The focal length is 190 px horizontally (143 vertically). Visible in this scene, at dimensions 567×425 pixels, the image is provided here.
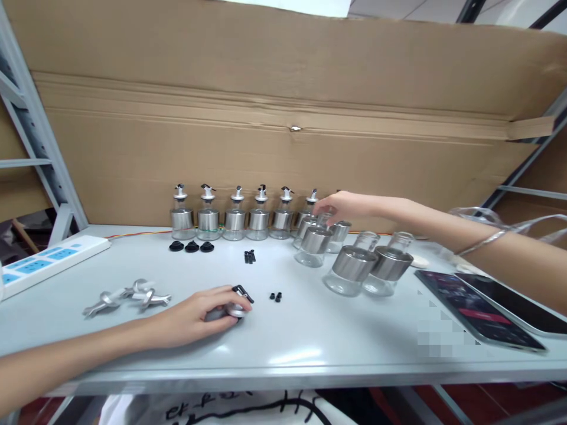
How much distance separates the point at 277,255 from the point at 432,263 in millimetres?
363

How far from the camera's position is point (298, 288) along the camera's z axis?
0.35m

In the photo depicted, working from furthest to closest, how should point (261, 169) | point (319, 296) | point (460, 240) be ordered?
point (261, 169) > point (319, 296) > point (460, 240)

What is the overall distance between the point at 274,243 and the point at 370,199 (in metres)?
0.28

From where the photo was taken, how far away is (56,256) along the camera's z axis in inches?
10.94

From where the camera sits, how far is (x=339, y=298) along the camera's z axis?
1.131 ft

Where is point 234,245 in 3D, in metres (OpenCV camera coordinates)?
(-0.127, 0.111, 0.457)

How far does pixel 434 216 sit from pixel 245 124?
0.41m

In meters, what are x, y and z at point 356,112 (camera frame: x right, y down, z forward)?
(0.158, -0.295, 0.453)

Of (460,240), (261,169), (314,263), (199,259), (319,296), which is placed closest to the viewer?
(460,240)

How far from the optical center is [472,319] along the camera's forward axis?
347 mm

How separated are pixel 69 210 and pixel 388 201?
69.9 centimetres

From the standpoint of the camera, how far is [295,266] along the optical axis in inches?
16.06

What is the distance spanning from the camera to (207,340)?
0.21 meters

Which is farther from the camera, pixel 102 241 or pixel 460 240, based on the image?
pixel 102 241

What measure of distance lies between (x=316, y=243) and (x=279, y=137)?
1.081 ft

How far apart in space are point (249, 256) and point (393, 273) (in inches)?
10.65

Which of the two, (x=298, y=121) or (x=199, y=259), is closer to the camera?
(x=199, y=259)

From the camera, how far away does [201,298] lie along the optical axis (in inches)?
8.76

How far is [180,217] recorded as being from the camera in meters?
0.42

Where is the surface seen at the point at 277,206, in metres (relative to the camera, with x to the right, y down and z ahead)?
(-0.019, -0.021, 0.520)

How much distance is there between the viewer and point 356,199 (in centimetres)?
31.2
